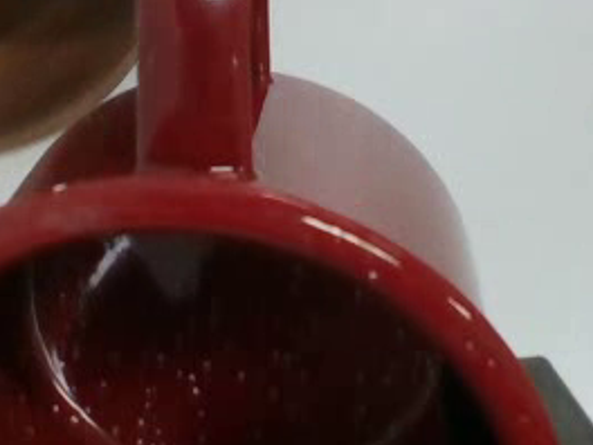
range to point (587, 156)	17.2 in
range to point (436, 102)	17.5 in
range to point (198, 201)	5.6 in
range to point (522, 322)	16.4 in
